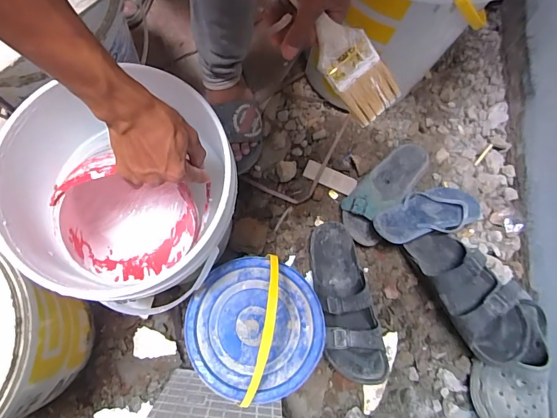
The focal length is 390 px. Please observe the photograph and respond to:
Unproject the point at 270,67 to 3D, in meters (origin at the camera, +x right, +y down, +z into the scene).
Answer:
(-0.020, -0.321, 0.875)

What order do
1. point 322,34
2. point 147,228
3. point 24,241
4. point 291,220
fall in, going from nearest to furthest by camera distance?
point 322,34 → point 24,241 → point 147,228 → point 291,220

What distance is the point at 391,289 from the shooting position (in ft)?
2.538

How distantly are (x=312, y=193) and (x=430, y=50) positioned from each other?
360 mm

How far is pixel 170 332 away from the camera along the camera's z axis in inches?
29.52

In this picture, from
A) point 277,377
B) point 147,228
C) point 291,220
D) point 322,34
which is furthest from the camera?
point 291,220

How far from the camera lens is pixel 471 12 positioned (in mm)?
572

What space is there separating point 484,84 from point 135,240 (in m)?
0.842

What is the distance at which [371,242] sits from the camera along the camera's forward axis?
78.3 cm

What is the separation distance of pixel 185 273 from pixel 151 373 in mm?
364

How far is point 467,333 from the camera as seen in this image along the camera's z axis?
642 millimetres

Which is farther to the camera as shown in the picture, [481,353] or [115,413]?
[115,413]

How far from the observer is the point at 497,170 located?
86.2 cm

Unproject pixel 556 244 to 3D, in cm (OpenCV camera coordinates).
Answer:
(48.6, 6.2, 70.8)

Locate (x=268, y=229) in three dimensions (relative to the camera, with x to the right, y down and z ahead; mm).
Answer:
(-21, 42, 793)

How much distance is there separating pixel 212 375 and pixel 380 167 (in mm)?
544

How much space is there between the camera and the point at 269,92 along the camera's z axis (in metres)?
0.869

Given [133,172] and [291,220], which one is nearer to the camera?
[133,172]

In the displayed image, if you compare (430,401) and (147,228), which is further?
(430,401)

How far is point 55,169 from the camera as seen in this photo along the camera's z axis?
56.9cm

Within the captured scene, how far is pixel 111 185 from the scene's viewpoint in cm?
62.7

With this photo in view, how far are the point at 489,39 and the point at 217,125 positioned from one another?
0.802 m

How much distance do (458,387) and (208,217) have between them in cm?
55.4
